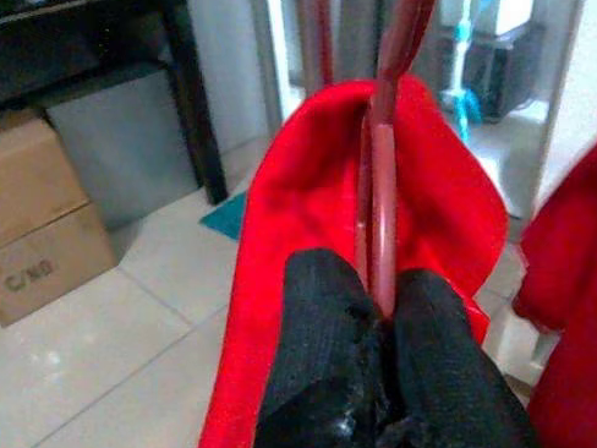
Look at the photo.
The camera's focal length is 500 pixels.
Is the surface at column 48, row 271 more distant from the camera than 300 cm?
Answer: No.
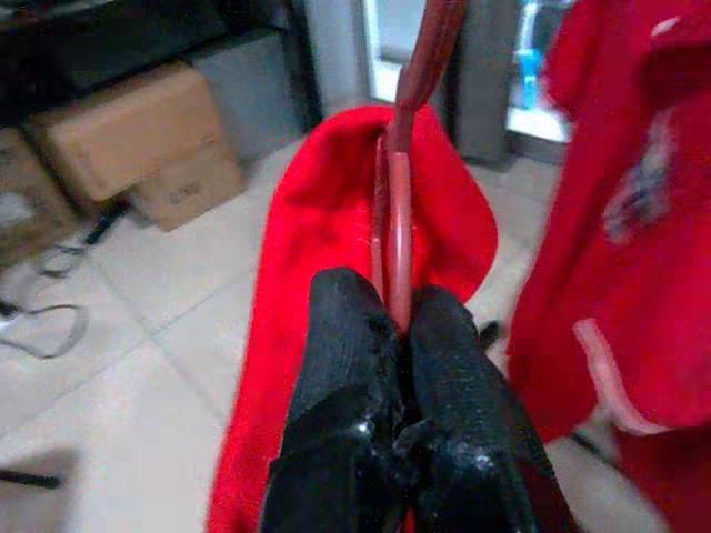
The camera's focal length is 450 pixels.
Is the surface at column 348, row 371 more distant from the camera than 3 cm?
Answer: Yes.
